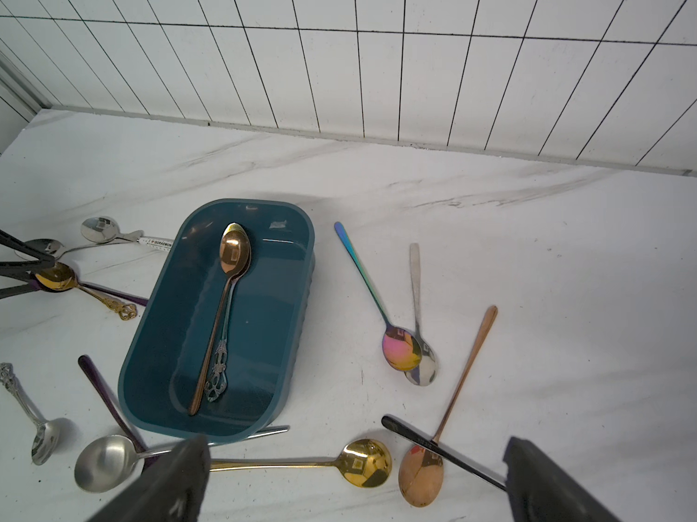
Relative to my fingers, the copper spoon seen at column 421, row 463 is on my right.
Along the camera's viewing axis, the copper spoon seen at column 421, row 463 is 29.3 cm out.
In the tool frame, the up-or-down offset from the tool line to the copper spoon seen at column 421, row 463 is 18.7 cm down.
